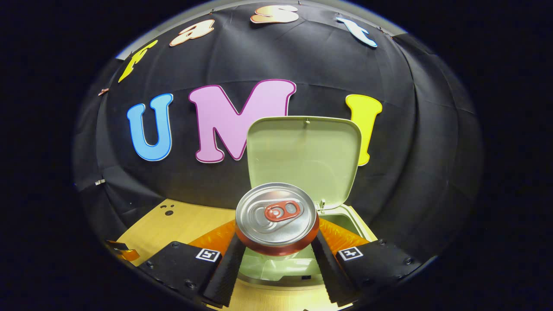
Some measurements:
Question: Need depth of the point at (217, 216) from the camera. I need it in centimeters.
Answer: About 58.8cm from the camera.

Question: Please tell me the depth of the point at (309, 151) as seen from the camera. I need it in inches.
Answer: The depth is 8.8in.

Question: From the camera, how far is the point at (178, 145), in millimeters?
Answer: The camera is 434mm from the point at (178, 145).

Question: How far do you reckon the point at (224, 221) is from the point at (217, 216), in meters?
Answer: The distance is about 0.058m.

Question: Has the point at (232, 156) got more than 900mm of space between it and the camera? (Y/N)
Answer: N

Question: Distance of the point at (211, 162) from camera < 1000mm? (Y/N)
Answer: Y

